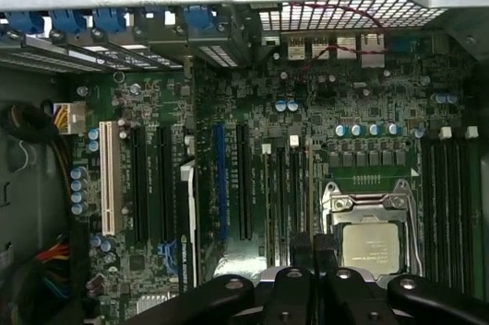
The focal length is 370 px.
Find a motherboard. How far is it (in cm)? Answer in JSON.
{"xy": [207, 166], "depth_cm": 23.7}
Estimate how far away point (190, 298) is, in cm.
9.6
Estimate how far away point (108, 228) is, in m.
0.271
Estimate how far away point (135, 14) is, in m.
0.179
